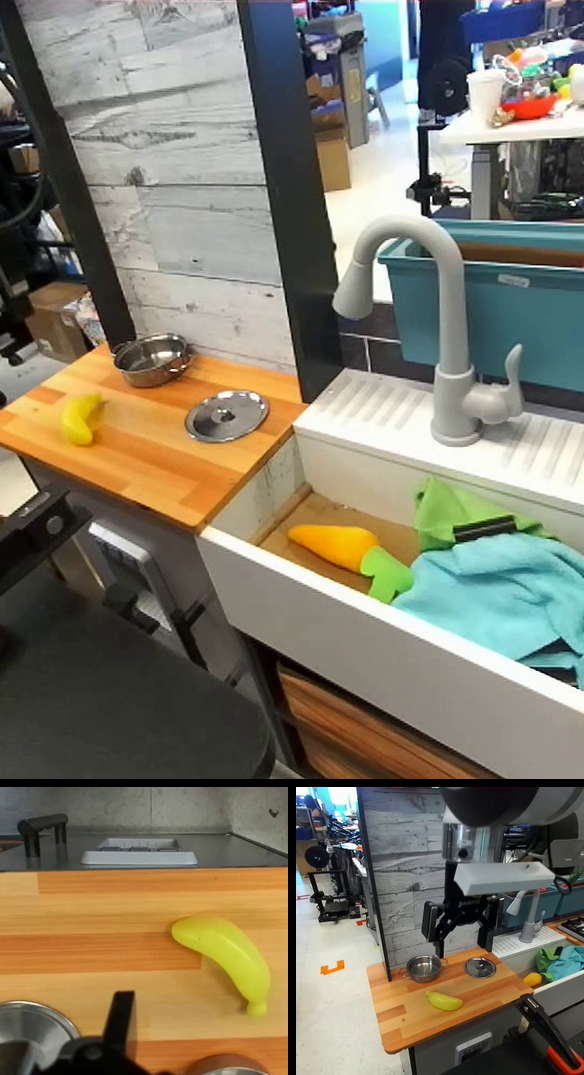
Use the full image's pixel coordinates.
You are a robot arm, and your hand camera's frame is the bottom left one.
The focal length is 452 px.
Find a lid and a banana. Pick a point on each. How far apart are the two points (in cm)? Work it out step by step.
Lid: at (20, 1025), depth ≈ 35.6 cm
Banana: at (236, 957), depth ≈ 33.2 cm
Gap across the image ≈ 17.5 cm
Depth gap = 35.6 − 33.2 = 2.4 cm
Total distance = √(gap across the image² + depth gap²) = √(17.5² + 2.4²) = 17.7 cm
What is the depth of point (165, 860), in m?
0.416
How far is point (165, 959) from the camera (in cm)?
34.3
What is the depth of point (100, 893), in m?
0.325
